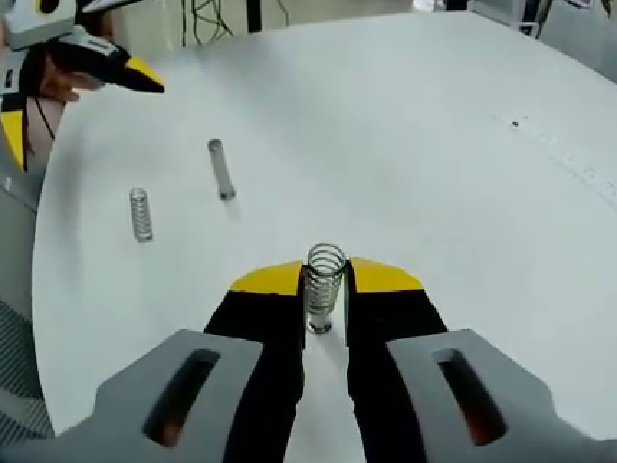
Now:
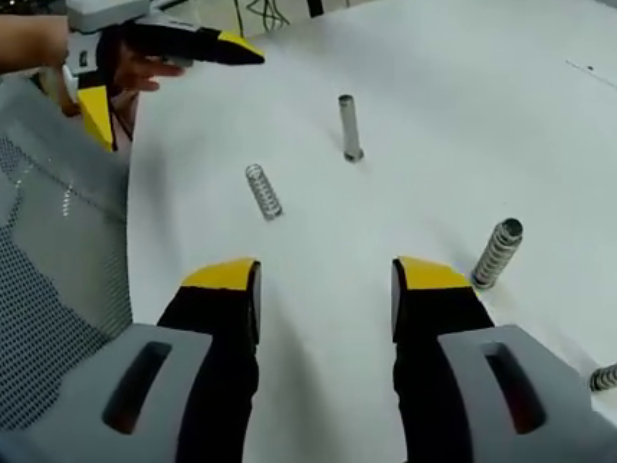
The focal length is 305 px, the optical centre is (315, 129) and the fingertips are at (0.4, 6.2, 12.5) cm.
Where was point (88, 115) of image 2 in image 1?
[5, 135]
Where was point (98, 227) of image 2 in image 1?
[21, 219]
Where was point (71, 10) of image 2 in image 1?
[5, 23]
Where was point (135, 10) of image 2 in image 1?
[59, 29]
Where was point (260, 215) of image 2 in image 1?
[134, 237]
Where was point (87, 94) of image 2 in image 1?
[6, 116]
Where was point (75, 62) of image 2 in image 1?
[2, 80]
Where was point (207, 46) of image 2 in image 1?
[116, 71]
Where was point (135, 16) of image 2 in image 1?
[59, 34]
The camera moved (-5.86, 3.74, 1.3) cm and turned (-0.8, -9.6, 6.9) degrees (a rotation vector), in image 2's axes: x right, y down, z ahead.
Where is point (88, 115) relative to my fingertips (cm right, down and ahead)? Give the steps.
In image 1: (5, 135)
Lens distortion: too large to triangulate
Estimated depth ~ 14.6 cm
Right of the camera ~ -13.7 cm
Down from the camera ~ -0.8 cm
From the fingertips = (right, down, depth) - fingertips = (-13.7, -0.8, 14.6) - (0.4, 6.2, 12.5) = (-14.1, -7.0, 2.1) cm
Between the fingers? no
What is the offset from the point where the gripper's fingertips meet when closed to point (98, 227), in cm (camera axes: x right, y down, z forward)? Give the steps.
In image 1: (21, 219)
Lens distortion: too large to triangulate
Estimated depth ~ 21.8 cm
Right of the camera ~ -20.1 cm
Down from the camera ~ 9.1 cm
From the fingertips = (right, down, depth) - fingertips = (-20.1, 9.1, 21.8) - (0.4, 6.2, 12.5) = (-20.5, 2.9, 9.3) cm
Between the fingers? no
